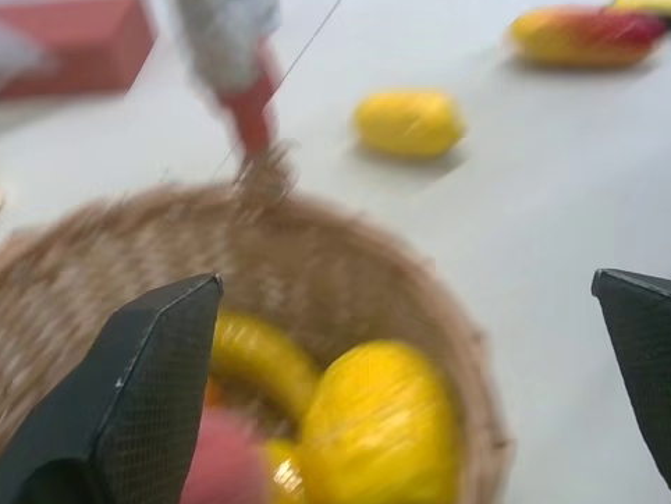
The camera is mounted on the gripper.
The estimated depth of the point at column 415, row 98 from the camera is 40 cm.
In this image, the depth of the point at column 327, row 408 is roughly 19 cm.
The distance from the camera to the point at column 376, row 373 is 20 cm.
